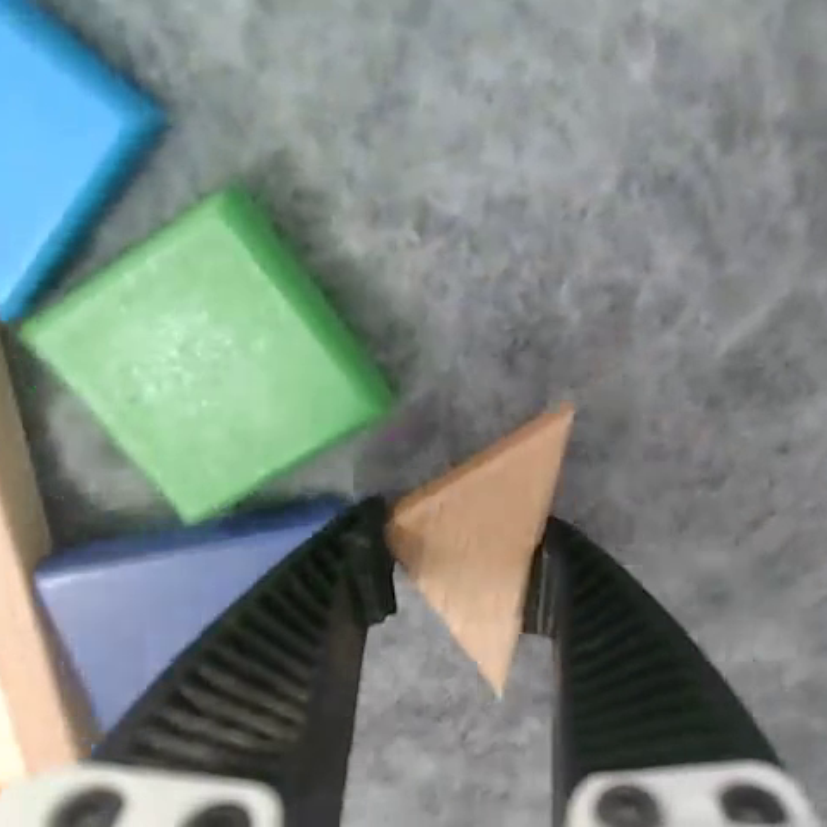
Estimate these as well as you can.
> Splitting the image with a vertical line between the light blue triangle at 47,130 and the green square at 207,352, is the green square at 207,352 in the left or right part?
Right.
> Should the camera pan left to bring the light blue triangle at 47,130 to the centre of the shot?
Yes.
> Would you need to subtract from the green square at 207,352's x-coordinate to reach the centre's x?
No.
